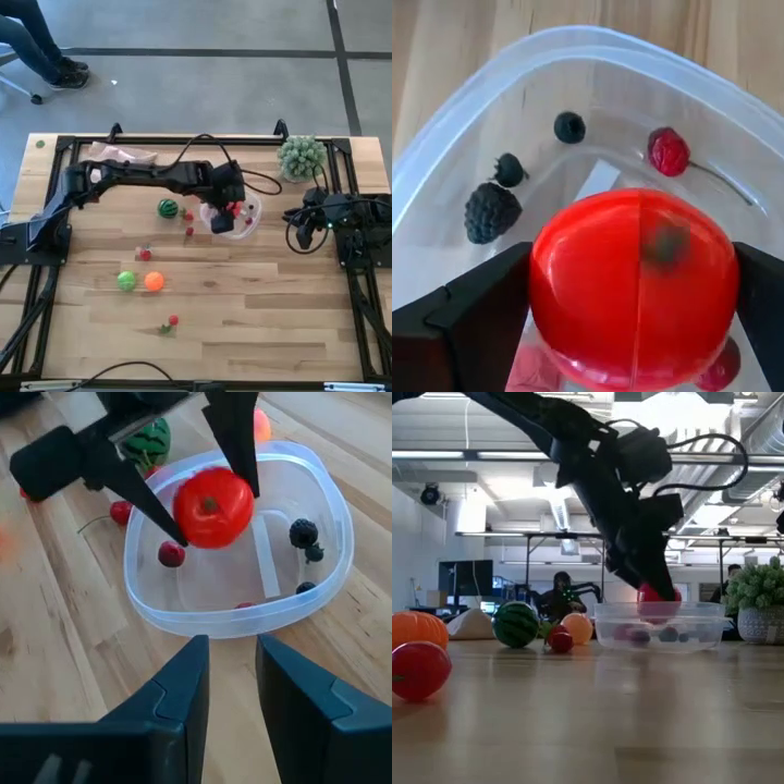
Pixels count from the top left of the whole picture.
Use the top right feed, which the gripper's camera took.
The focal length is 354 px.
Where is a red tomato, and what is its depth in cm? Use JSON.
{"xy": [634, 285], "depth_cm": 8.2}
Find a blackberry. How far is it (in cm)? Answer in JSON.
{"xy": [487, 210], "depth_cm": 15.3}
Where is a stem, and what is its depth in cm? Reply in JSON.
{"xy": [722, 179], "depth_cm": 17.6}
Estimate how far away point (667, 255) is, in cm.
8.4
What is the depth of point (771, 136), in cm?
17.9
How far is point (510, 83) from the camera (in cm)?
18.6
